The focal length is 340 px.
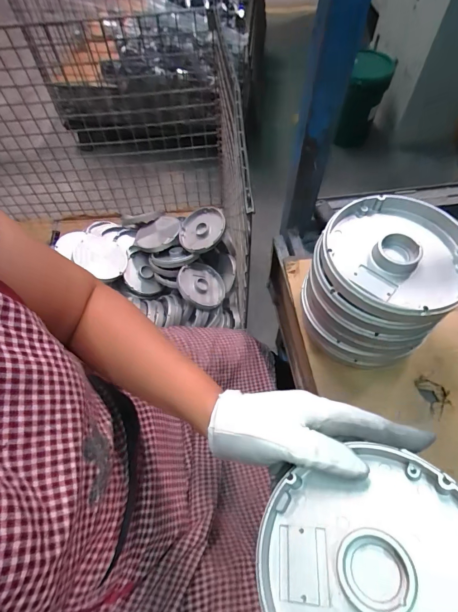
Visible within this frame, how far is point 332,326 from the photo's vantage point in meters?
0.355

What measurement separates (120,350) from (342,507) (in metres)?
0.226

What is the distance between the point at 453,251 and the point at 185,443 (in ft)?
1.341

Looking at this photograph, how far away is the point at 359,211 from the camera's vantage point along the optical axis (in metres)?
0.363

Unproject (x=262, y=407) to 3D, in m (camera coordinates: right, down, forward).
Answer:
(0.026, 0.079, 0.262)

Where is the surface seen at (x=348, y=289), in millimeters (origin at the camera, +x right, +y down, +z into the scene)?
(111, -16, 316)

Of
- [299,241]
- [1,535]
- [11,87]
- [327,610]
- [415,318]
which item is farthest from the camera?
[11,87]

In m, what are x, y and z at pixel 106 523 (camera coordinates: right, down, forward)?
(-0.119, 0.211, 0.329)

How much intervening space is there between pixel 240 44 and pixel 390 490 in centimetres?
168.0

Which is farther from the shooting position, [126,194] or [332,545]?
[126,194]

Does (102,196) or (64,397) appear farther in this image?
(102,196)

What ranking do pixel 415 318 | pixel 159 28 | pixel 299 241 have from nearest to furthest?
pixel 415 318
pixel 299 241
pixel 159 28

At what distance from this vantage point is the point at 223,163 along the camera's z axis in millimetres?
1289

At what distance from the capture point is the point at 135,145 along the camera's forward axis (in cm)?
114.7

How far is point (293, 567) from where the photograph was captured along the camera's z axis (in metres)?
0.222

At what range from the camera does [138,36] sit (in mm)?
1387

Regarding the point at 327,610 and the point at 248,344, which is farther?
the point at 248,344

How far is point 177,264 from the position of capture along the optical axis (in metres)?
0.923

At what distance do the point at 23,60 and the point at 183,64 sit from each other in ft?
2.412

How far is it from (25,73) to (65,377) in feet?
3.605

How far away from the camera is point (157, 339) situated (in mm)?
334

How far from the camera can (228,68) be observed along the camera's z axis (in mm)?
747

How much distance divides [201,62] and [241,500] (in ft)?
5.122
